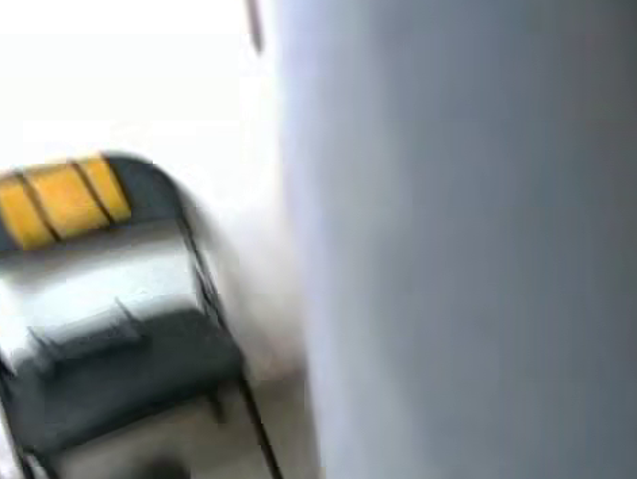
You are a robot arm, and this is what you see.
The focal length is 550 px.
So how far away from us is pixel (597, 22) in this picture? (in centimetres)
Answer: about 8.3 cm
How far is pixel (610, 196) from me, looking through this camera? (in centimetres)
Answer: about 6.7 cm
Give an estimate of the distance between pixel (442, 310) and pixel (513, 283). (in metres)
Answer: about 0.010 m
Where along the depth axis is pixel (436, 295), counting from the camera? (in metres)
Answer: about 0.071 m
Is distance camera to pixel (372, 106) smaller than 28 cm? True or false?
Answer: true
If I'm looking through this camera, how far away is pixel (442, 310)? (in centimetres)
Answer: about 7.0 cm
